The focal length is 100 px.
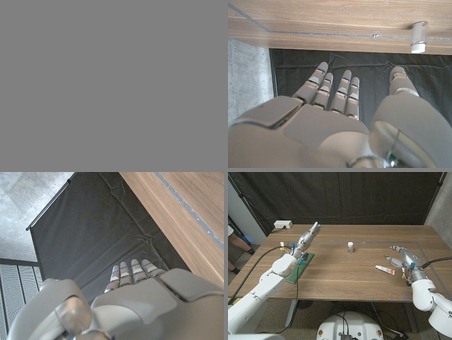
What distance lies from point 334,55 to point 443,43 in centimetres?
58.4

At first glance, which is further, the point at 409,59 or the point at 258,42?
the point at 409,59

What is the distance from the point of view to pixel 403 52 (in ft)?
2.147

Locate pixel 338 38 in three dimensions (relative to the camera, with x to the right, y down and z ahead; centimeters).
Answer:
(-0.5, -18.3, 46.7)

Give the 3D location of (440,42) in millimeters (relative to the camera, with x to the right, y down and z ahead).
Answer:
(473, -180, 457)

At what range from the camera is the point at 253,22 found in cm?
36.2

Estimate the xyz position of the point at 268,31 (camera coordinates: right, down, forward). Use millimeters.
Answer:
(-266, -184, 423)

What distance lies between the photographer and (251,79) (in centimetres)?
62.2

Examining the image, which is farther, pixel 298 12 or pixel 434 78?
pixel 434 78

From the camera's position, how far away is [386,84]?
695mm

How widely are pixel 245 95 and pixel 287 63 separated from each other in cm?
26.4

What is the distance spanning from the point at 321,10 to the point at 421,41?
303mm

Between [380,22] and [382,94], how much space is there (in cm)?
48.7

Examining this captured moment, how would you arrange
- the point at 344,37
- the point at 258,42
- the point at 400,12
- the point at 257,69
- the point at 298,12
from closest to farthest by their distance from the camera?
the point at 400,12 → the point at 298,12 → the point at 344,37 → the point at 258,42 → the point at 257,69

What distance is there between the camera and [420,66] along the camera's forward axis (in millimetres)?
680

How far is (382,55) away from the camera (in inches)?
26.98

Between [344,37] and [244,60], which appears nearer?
[344,37]

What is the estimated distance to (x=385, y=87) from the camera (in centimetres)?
69.7

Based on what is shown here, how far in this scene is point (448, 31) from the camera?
0.353 m

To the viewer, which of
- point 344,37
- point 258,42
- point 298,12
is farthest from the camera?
point 258,42

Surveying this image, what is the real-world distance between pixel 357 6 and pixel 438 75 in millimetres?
792

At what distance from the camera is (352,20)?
0.315 metres

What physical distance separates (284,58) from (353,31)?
0.519 metres
